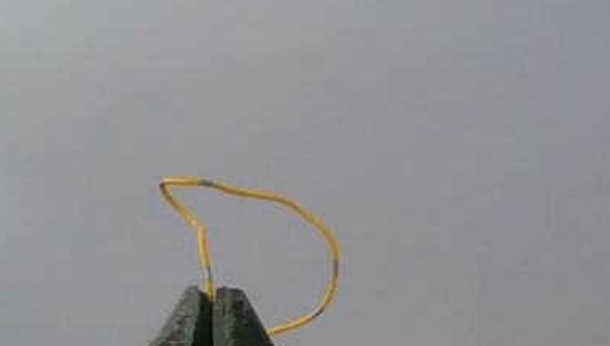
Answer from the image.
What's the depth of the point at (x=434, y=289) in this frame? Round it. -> Looks like 0.68 metres.
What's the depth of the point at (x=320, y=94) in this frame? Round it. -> Looks like 0.66 metres.
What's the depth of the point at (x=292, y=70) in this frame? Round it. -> Looks like 0.66 metres.
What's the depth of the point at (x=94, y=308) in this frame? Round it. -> Looks like 0.62 metres.
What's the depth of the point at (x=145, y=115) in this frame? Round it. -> Looks like 0.63 metres.
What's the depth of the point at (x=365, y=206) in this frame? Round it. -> Looks like 0.67 metres.
